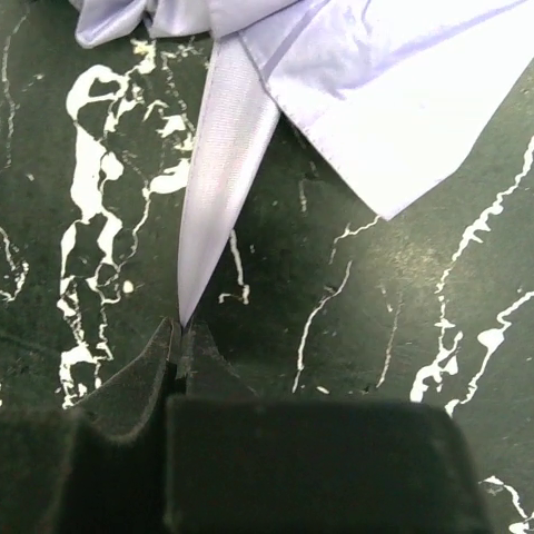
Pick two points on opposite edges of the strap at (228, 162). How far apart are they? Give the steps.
Real span ≈ 7.4 cm
Endpoints: (202, 293), (250, 60)
Span in pixels = √((250 − 202)² + (293 − 60)²) = 238 px
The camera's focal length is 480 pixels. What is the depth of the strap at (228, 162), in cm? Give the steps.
Distance from the camera = focal length × real span / span in pixels = 480 × 7.4 / 238 = 14.9 cm
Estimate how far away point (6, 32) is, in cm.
15.1
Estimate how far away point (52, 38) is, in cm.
14.9
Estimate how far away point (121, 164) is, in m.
0.159
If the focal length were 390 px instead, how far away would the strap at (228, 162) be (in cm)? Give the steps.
Distance from the camera = focal length × real span / span in pixels = 390 × 7.4 / 238 = 12.1 cm
